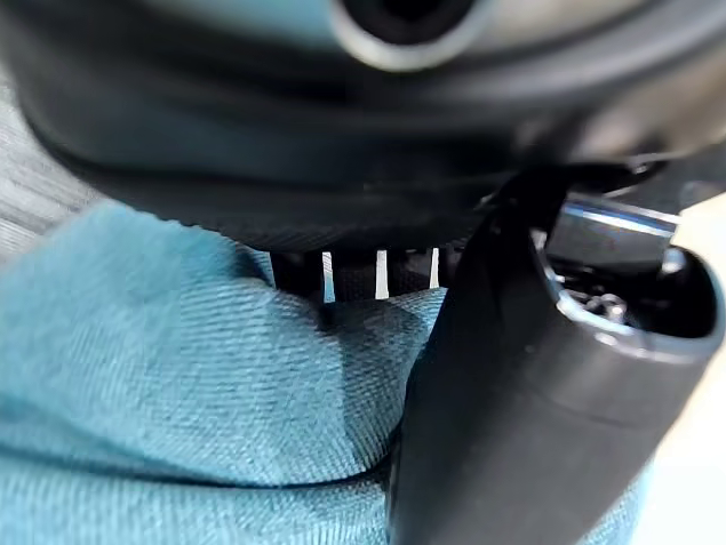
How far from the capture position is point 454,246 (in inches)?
3.33

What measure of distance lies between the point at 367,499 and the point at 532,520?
0.110 feet

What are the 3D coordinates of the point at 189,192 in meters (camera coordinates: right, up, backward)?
(-0.032, 0.015, -0.067)

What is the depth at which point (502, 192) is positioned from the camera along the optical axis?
63 millimetres

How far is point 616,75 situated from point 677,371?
4.1cm

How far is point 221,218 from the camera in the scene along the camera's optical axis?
0.074 metres

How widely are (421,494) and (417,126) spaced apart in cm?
7.4

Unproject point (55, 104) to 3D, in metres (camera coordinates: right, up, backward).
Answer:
(-0.046, 0.025, -0.055)

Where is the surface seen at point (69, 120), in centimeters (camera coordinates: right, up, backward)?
(-4.5, 2.3, -5.6)

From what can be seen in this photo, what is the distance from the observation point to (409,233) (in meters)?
0.080

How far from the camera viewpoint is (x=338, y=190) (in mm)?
64

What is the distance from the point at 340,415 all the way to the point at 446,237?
4.7cm

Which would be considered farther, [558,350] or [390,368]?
[390,368]

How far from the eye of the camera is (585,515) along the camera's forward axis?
0.199ft

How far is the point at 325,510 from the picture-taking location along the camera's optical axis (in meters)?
0.072

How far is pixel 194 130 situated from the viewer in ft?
0.184

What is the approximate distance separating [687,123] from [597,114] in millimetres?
13

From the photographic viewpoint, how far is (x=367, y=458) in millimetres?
74

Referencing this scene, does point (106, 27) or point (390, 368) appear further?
point (390, 368)

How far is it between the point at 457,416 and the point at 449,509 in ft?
0.070

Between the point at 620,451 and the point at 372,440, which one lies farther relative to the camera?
the point at 372,440
